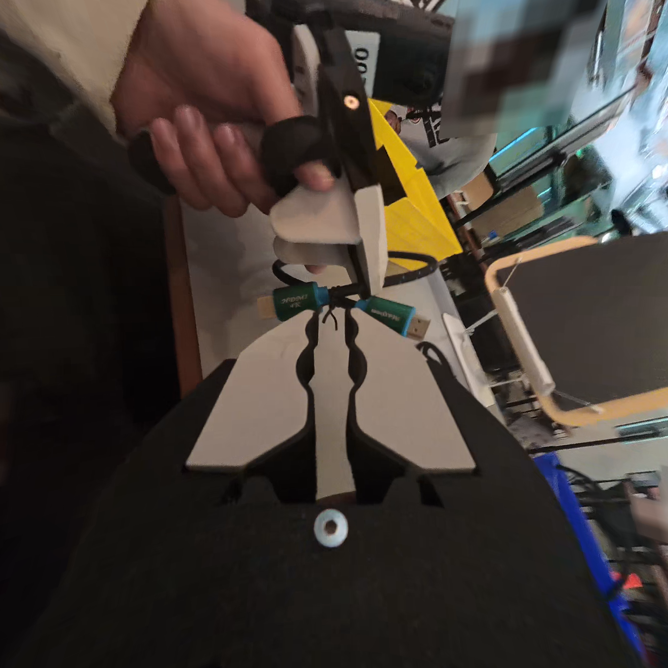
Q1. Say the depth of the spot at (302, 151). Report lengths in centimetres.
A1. The depth is 12.7 centimetres.

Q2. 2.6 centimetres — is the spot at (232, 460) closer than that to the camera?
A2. No

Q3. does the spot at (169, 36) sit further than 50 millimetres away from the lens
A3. Yes

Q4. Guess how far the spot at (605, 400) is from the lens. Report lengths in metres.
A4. Its depth is about 0.479 metres.

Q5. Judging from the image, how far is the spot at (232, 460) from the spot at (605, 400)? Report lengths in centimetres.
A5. About 64.5 centimetres.

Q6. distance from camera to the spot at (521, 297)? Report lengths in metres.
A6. It's about 0.547 metres away.

